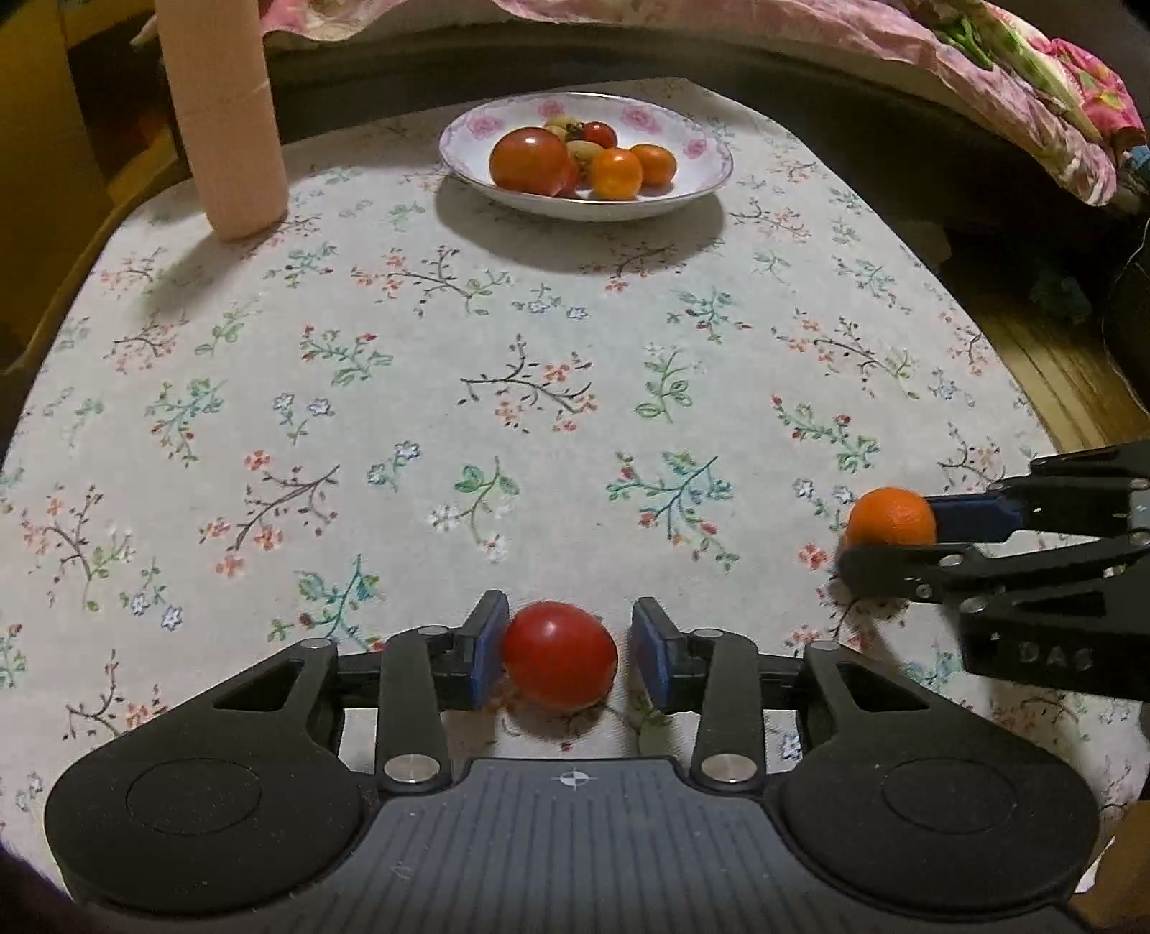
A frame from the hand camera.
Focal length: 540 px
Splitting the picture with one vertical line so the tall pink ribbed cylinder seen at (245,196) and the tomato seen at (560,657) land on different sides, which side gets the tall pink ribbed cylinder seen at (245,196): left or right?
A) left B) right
A
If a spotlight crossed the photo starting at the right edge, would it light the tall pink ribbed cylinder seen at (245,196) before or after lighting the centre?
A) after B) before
A
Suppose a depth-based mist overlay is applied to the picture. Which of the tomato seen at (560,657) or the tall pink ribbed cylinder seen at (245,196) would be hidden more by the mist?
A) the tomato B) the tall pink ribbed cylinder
B
